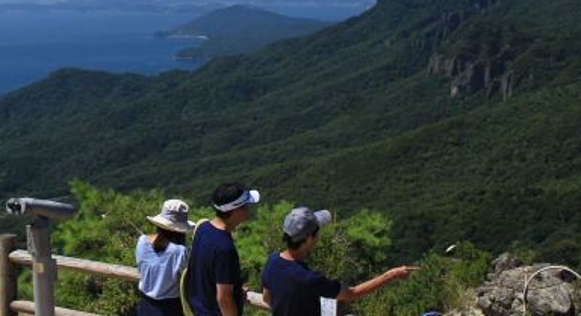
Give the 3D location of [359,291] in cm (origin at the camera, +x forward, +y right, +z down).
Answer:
(389, 34, 70)

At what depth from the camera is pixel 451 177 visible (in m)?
74.5

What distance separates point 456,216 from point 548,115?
38689 mm

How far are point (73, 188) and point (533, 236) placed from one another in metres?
42.8

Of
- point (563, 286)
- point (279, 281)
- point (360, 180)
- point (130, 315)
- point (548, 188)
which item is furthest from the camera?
point (360, 180)

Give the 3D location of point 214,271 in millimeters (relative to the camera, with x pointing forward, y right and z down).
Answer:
(3946, -426, 625)

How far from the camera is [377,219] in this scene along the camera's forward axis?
10.5 m

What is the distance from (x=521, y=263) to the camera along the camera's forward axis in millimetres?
17517

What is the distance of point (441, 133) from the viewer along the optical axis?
82705 millimetres

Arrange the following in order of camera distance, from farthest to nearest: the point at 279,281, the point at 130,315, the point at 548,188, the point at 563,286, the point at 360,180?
the point at 360,180, the point at 548,188, the point at 563,286, the point at 130,315, the point at 279,281

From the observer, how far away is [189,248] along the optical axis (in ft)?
14.6

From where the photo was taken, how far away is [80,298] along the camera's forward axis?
822 cm

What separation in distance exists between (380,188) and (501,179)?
11.9m

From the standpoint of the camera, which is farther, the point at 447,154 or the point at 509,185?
the point at 447,154

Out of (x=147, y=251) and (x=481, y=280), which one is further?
(x=481, y=280)

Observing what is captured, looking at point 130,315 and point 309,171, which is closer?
point 130,315

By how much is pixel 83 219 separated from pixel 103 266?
5497 mm

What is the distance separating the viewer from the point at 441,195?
2668 inches

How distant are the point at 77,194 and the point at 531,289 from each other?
24.2ft

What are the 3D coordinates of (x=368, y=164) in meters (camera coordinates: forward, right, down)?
(77.07, 7.83, 0.59)

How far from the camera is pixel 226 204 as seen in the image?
12.8 ft

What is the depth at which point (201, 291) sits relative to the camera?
4023 millimetres

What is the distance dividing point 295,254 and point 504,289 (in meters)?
9.09
